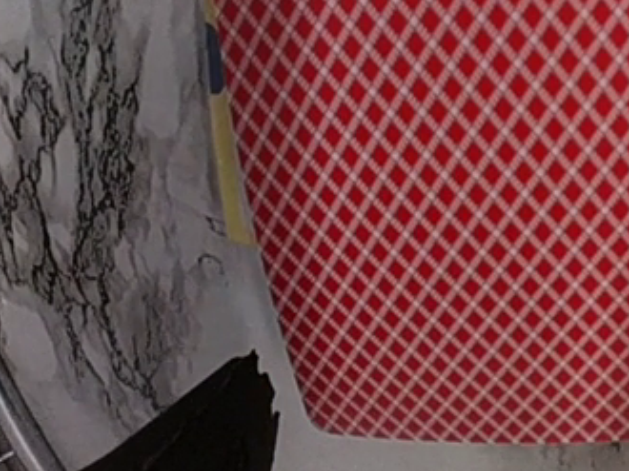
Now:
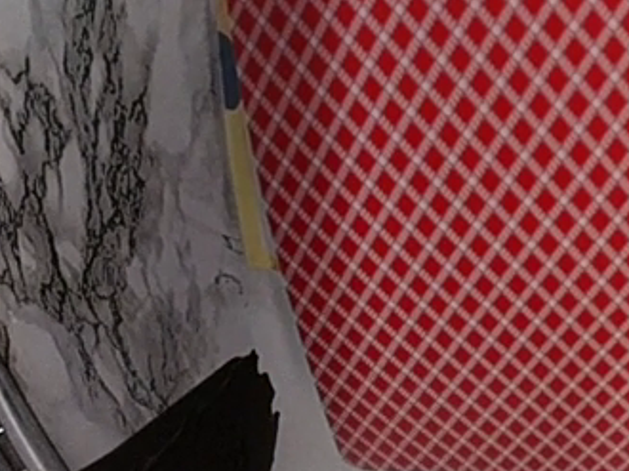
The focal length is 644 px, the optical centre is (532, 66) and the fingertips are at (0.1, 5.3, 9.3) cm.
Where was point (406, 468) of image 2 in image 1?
[370, 431]
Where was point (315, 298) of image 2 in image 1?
[286, 263]
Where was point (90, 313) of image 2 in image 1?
[79, 294]
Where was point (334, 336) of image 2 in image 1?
[303, 300]
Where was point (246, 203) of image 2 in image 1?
[228, 181]
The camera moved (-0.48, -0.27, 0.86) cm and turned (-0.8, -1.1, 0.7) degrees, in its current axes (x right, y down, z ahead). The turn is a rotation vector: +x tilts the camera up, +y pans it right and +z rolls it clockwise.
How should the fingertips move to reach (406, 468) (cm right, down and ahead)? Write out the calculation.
Same point in image 1: (370, 431)
Lens distortion: too large to triangulate
Depth ≈ 8.2 cm
Right of the camera ≈ -1.9 cm
Down from the camera ≈ 6.0 cm
From the fingertips = (right, down, depth) − fingertips = (-1.9, 6.0, 8.2) − (0.1, 5.3, 9.3) = (-2.0, 0.7, -1.1) cm
If I closed now, would that point be between the fingertips? yes
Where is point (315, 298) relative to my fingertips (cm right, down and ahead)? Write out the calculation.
Same point in image 1: (286, 263)
Lens distortion: significant, but it mostly cancels in the depth
With the camera's turn undone = (286, 263) rotated by (0.8, 1.1, -0.7) degrees = (303, 255)
Shift in y = 255 − 298 = -43 px
Pixels from centre = 255 − 66 = 189 px
Depth = (focal length × move down − pixels from centre × move ahead) / shift = (644 × (-0.27) − 189 × 0.86) / (-43) = (-173.88 − 162.54) / (-43) = -336.42 / (-43) = 7.8 cm
Right of the camera ≈ -2.9 cm
Down from the camera ≈ 3.1 cm
From the fingertips = (right, down, depth) − fingertips = (-2.9, 3.1, 7.8) − (0.1, 5.3, 9.3) = (-3.0, -2.2, -1.5) cm
If I closed now, would that point be between the fingertips? no
